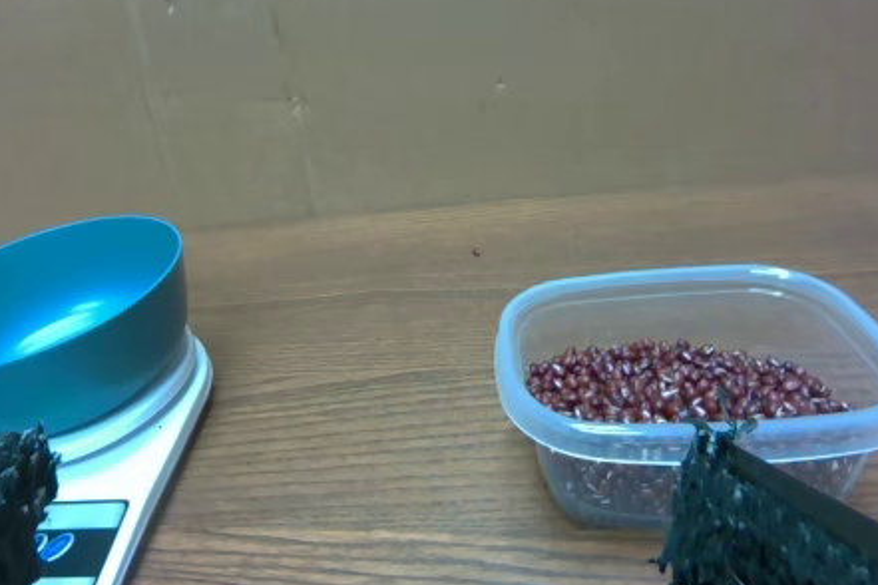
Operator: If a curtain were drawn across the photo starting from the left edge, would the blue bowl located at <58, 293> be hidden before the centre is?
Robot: yes
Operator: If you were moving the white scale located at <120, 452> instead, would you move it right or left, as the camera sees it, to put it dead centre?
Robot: right
